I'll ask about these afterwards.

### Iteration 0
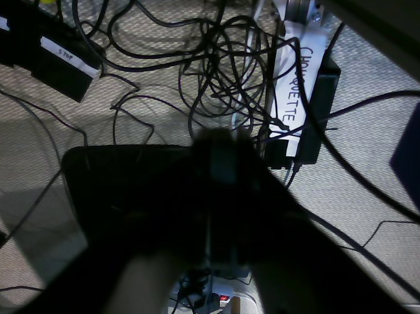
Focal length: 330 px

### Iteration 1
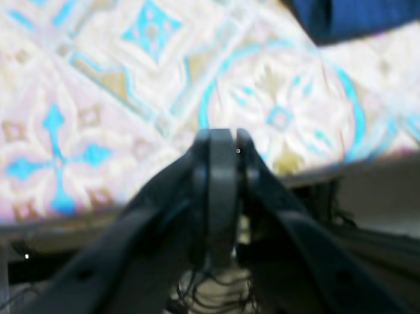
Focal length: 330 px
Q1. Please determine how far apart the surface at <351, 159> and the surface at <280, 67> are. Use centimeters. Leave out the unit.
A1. 6.1

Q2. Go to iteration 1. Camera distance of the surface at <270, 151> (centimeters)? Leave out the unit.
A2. 16.9

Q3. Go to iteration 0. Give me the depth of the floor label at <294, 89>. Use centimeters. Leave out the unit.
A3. 58.6

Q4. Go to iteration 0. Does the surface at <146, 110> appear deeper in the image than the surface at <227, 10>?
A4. Yes.

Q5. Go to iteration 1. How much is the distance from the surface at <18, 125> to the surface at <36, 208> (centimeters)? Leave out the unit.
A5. 4.9

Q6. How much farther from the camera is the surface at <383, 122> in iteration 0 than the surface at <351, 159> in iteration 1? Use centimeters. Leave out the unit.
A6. 54.4

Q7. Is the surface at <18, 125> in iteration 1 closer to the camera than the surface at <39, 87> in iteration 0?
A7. Yes.

